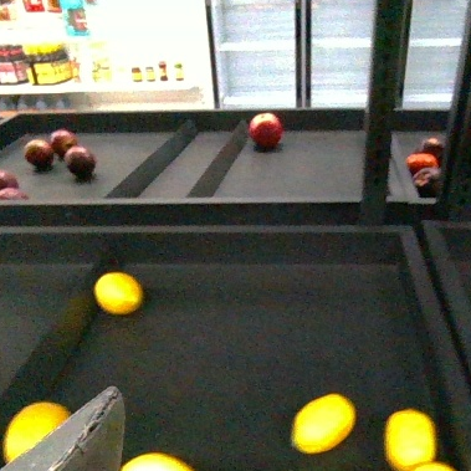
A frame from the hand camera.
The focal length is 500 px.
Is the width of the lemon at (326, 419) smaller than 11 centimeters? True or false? True
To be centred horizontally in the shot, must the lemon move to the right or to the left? Left
